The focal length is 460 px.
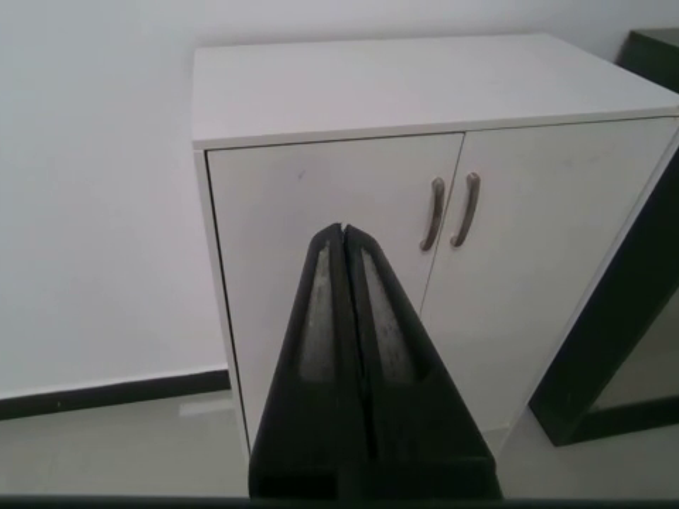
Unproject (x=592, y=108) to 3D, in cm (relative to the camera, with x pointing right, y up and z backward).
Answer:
(27.4, 16.0, -52.6)

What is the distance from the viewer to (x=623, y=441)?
116.8 cm

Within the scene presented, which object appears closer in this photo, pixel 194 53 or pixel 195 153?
pixel 195 153

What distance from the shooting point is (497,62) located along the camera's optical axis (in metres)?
0.638

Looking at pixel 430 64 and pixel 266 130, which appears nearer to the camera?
pixel 266 130

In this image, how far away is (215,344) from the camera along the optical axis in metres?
1.058

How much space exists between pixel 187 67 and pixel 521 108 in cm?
46.3

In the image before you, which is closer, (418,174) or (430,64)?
(418,174)

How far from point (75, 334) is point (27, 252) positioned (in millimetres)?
228

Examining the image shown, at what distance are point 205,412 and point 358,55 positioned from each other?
0.878m

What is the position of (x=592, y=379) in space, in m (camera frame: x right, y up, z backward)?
(0.516, -0.258, -0.983)

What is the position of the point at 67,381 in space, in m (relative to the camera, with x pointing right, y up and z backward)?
(-0.634, -0.295, -1.024)

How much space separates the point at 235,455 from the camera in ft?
3.414

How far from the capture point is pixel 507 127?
1.637ft

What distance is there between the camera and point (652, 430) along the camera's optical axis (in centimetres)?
119.0

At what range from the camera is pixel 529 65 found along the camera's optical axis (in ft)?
2.077

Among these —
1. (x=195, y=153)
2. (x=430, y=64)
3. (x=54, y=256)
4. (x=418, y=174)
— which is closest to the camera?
(x=195, y=153)

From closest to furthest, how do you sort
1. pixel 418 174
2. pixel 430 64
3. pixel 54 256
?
pixel 418 174 < pixel 430 64 < pixel 54 256

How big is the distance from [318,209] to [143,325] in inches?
25.69

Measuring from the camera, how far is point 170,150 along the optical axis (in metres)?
0.740

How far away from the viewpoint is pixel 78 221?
78.0 centimetres

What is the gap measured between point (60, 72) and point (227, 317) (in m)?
0.439

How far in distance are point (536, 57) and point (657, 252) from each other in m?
0.394
